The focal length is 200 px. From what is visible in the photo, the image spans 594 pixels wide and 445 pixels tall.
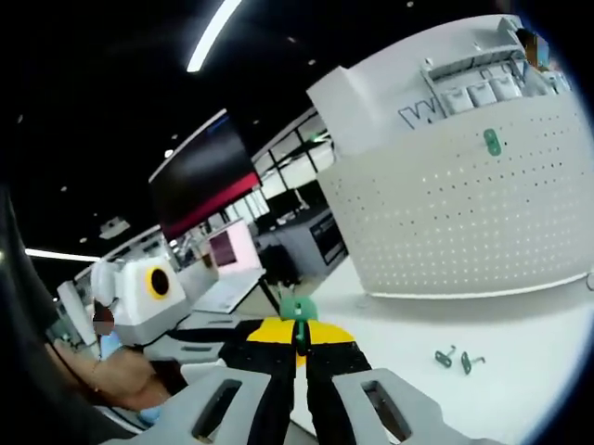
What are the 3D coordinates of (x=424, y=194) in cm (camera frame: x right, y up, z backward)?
(23.0, 6.6, -31.0)

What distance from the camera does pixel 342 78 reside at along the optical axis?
2151 mm

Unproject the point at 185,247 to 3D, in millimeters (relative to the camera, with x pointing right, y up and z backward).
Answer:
(-2725, -428, -4064)

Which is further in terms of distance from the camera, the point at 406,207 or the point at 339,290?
the point at 339,290

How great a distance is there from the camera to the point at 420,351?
0.881ft

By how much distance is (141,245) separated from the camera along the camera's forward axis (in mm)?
3837

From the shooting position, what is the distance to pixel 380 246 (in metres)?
0.43

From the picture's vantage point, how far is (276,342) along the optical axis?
78 millimetres

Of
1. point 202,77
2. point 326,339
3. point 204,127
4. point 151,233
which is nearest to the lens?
point 326,339

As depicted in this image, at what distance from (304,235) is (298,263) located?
1.581 feet

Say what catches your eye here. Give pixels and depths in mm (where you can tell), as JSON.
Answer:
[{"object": "white table", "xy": [520, 399]}, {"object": "green hook assembly", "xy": [299, 309], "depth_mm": 124}]

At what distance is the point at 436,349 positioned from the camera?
9.79 inches

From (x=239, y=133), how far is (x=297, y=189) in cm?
386.1

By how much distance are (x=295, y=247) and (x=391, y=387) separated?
8.589ft

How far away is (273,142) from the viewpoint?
14.492 feet

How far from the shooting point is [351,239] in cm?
48.6

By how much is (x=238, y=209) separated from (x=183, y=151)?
5245mm

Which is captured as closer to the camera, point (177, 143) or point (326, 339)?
point (326, 339)
